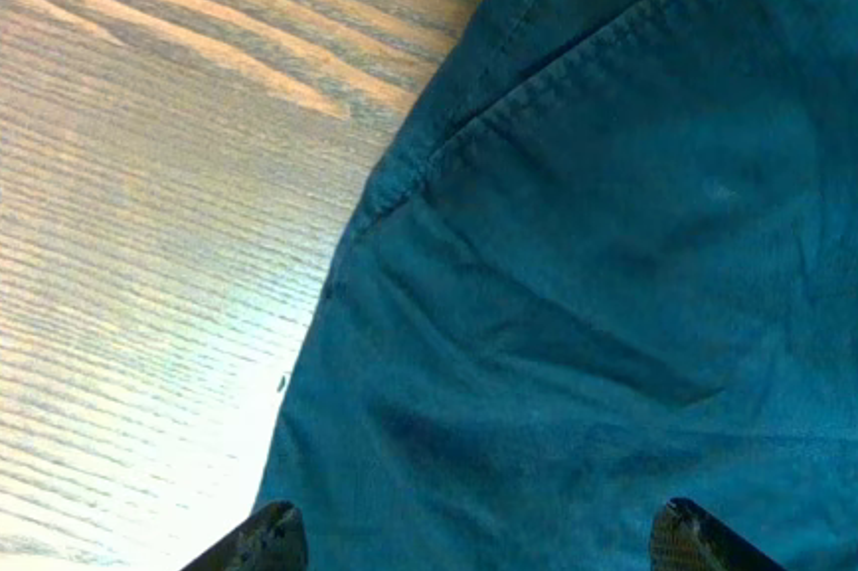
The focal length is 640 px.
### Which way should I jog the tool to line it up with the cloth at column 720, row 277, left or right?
In this image, the cloth at column 720, row 277 sits on the gripper's right.

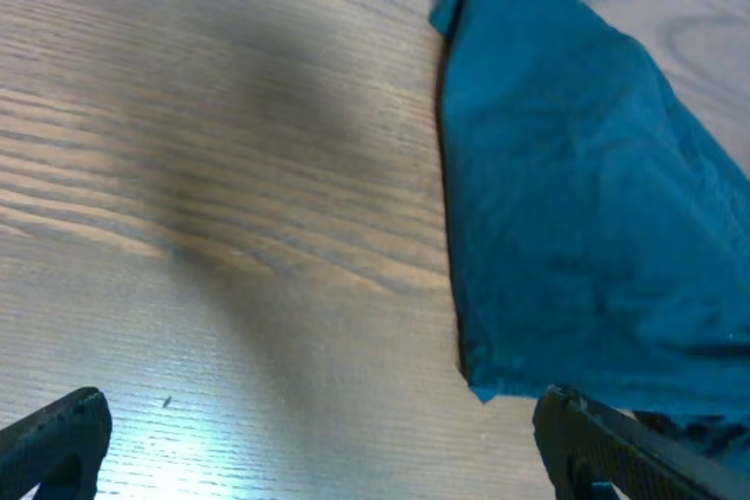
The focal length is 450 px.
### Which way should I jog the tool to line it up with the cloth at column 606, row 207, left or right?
In this image, the cloth at column 606, row 207 sits on the gripper's right.

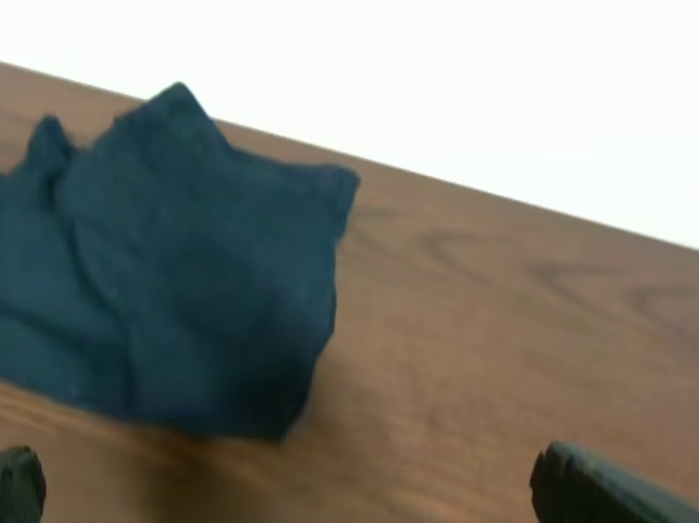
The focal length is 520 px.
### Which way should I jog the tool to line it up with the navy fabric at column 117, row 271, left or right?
In this image, the navy fabric at column 117, row 271 sits on the gripper's left.

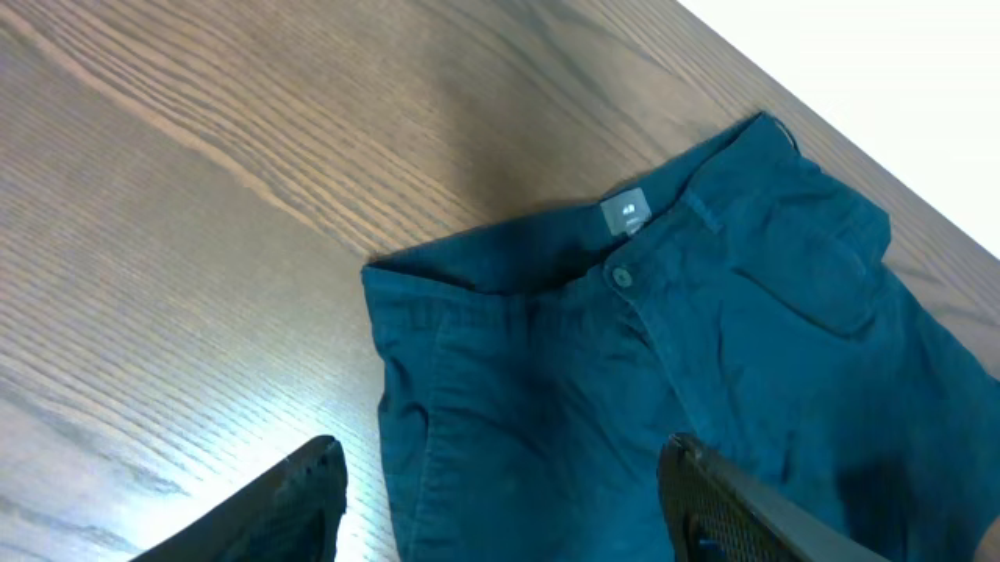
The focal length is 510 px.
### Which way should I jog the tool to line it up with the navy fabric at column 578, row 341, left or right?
In this image, the navy fabric at column 578, row 341 sits on the gripper's right.

